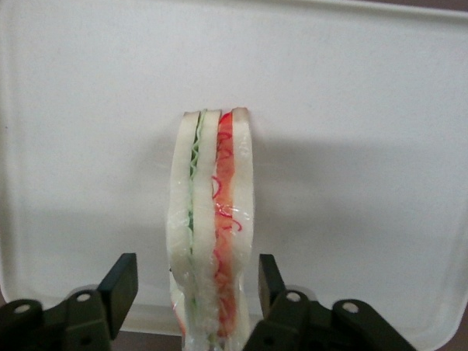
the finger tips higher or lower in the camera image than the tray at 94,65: lower
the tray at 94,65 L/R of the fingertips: left
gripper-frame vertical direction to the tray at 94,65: up
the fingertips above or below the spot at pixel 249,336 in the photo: above
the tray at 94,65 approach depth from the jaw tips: 2.5 in
